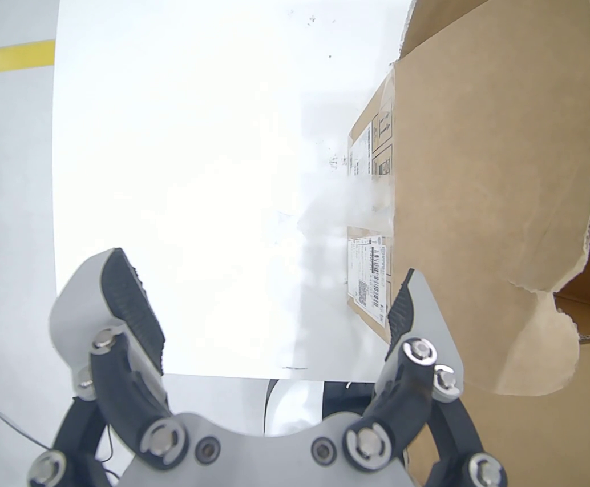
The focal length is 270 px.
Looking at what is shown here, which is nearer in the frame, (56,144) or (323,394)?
(56,144)

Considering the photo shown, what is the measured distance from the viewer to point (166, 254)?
377mm

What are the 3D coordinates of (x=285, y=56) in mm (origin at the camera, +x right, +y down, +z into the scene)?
(-14, -256, 379)

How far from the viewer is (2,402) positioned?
0.906 meters

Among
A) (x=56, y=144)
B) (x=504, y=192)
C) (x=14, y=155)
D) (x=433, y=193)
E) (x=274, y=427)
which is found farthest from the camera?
(x=14, y=155)

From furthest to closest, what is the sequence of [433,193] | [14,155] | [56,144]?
[14,155], [56,144], [433,193]

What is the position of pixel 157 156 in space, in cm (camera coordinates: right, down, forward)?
(-19.4, -12.3, 37.2)

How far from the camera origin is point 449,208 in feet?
0.596

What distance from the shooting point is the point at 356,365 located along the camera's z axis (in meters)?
0.399

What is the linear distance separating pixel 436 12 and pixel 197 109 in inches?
11.66

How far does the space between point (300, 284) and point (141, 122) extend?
1.057ft

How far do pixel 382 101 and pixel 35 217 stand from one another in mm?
1245

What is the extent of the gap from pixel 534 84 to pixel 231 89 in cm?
34.2

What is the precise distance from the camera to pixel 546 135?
0.435 ft

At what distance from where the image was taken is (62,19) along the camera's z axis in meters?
0.355

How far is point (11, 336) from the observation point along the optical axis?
35.84 inches

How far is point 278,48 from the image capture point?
14.90 inches

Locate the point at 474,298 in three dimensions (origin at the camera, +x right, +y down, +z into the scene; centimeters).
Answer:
(10.4, 3.2, 16.4)

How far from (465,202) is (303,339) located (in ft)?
0.952

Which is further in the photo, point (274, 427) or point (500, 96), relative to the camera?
point (274, 427)

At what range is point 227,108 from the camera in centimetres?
37.7

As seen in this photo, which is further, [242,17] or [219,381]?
[219,381]

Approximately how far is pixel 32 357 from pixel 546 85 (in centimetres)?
149.3
